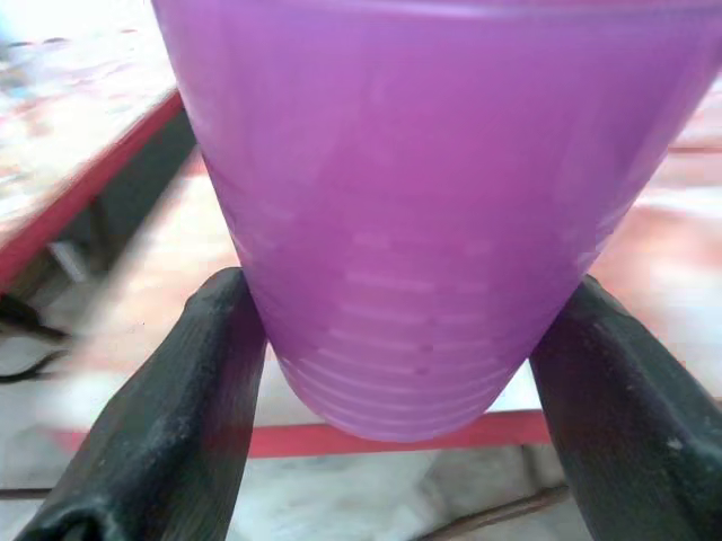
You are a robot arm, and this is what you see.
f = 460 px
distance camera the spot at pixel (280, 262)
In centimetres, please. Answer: 6.1
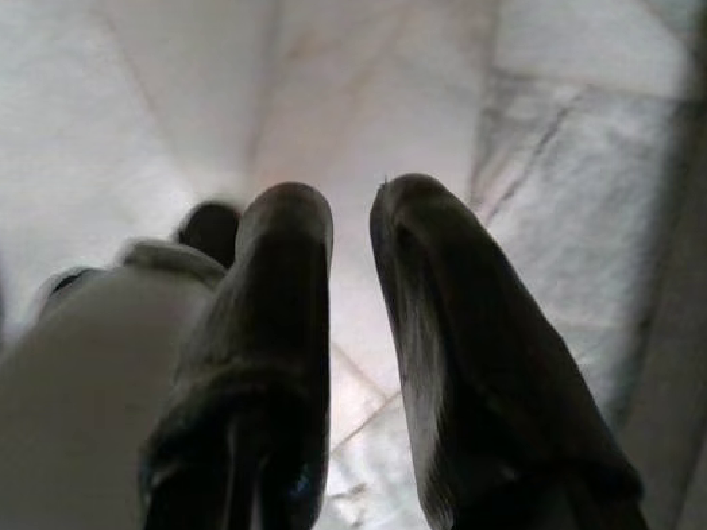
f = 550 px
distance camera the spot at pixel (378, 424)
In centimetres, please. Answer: 70.0
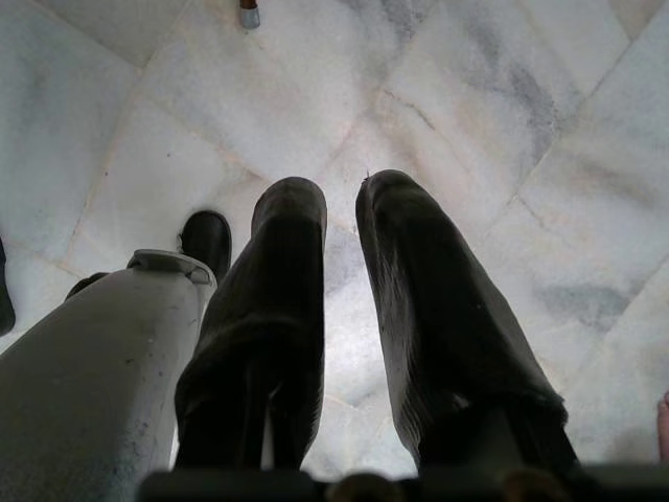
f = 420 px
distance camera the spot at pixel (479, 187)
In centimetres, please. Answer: 69.9
